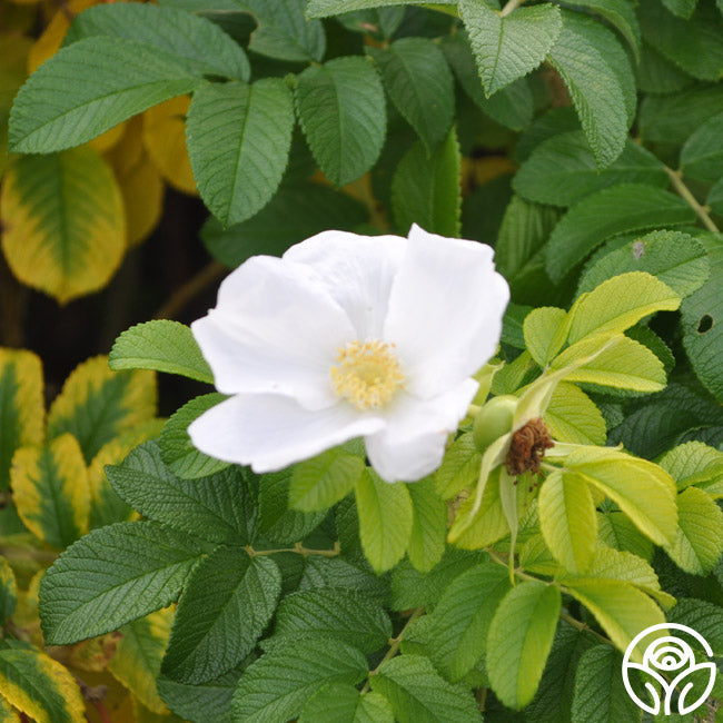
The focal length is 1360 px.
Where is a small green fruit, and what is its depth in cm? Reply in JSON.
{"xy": [494, 419], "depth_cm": 29.4}
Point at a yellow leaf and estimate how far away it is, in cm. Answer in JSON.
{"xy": [52, 491], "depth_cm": 42.0}
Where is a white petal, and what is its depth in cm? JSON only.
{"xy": [275, 429], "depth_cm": 29.3}
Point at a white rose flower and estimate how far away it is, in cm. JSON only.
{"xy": [350, 350], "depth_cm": 31.3}
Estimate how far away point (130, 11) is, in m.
0.42
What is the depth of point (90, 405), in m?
0.46
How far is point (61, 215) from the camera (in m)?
0.50
